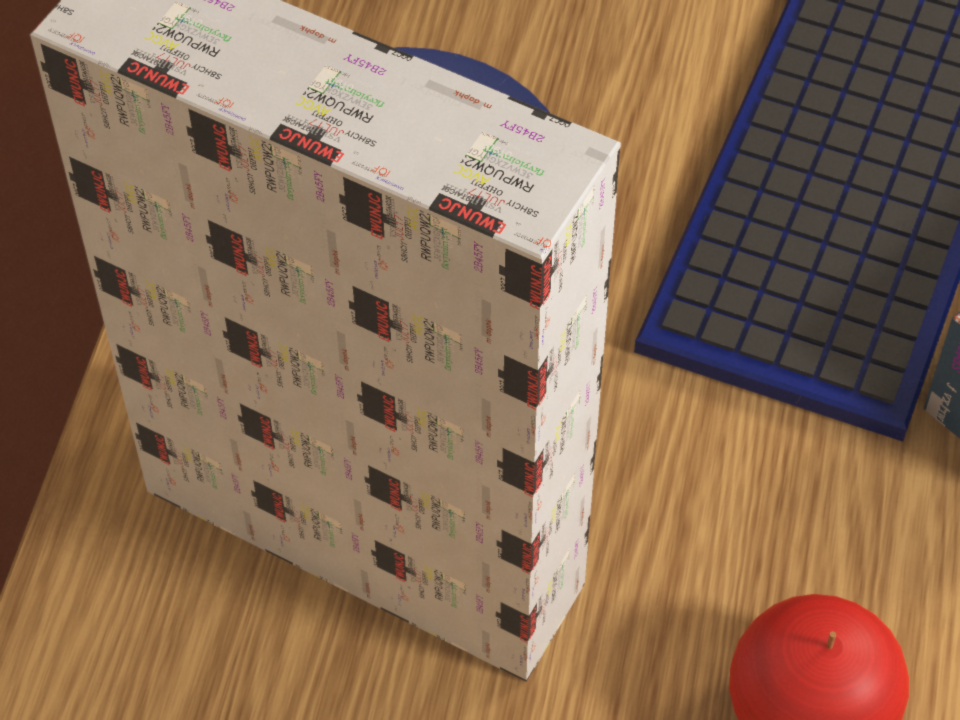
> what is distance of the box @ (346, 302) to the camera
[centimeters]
74.0
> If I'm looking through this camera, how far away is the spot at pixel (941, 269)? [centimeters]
101.1
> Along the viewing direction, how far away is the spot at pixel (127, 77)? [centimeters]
70.1
